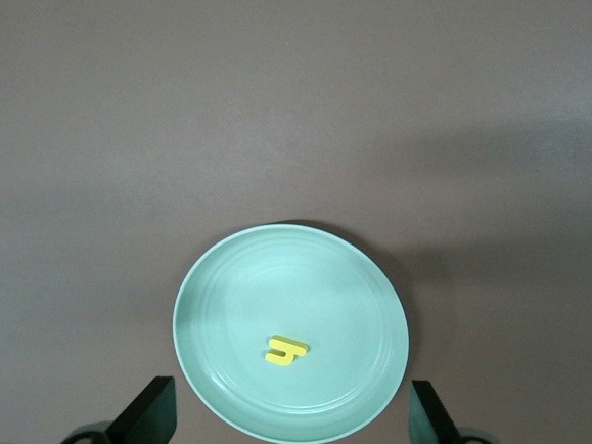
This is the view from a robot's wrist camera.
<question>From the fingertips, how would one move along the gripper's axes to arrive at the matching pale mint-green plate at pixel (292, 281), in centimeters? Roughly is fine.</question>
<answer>Left: 1 centimeter / up: 2 centimeters / forward: 18 centimeters.</answer>
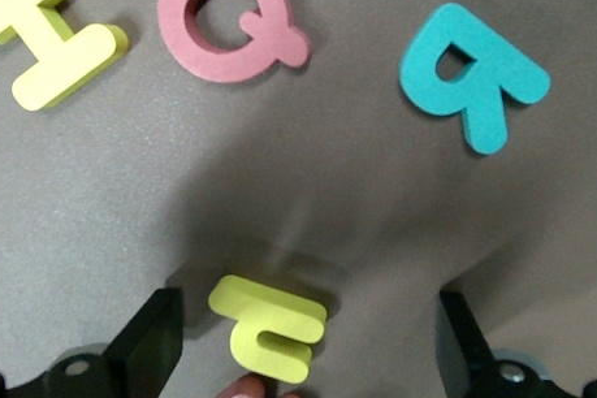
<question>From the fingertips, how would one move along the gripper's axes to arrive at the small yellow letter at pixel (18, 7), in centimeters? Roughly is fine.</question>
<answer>Left: 7 centimeters / up: 10 centimeters / back: 3 centimeters.</answer>
